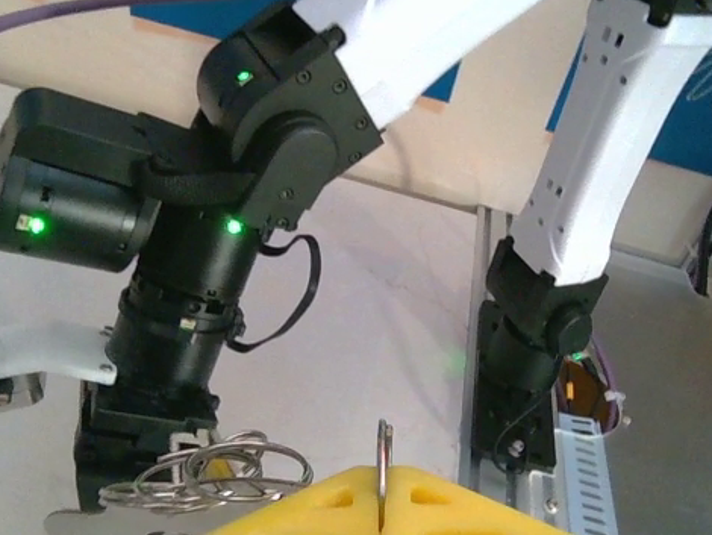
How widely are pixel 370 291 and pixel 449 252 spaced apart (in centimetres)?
13.4

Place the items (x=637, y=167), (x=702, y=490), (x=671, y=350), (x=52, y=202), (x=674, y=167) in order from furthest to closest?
(x=674, y=167) → (x=671, y=350) → (x=702, y=490) → (x=637, y=167) → (x=52, y=202)

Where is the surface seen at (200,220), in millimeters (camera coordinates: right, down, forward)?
(-68, -20, 263)

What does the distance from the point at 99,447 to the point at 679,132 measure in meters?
0.696

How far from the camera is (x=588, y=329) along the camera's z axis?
1.523ft

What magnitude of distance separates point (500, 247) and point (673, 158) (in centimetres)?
36.8

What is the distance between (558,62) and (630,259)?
0.889 feet

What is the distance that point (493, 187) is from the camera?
2.581ft

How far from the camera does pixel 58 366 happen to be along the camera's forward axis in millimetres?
283

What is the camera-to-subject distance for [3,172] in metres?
0.232

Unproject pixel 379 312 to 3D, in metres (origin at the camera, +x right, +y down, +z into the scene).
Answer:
(0.024, 0.045, 0.595)

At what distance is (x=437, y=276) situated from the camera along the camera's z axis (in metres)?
0.660

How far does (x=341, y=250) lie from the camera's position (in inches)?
26.14

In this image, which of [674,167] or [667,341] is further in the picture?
[674,167]

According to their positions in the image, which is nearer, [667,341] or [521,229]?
[521,229]

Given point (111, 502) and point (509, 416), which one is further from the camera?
point (509, 416)

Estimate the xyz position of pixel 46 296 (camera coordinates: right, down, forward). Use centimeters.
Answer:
(-27.2, 2.5, 52.9)

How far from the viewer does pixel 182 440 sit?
0.973ft

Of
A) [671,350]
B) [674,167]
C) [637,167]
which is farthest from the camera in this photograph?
[674,167]

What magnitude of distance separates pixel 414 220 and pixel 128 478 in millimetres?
516

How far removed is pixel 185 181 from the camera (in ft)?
0.803

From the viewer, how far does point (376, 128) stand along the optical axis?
27.1cm

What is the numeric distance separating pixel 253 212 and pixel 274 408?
0.259 metres
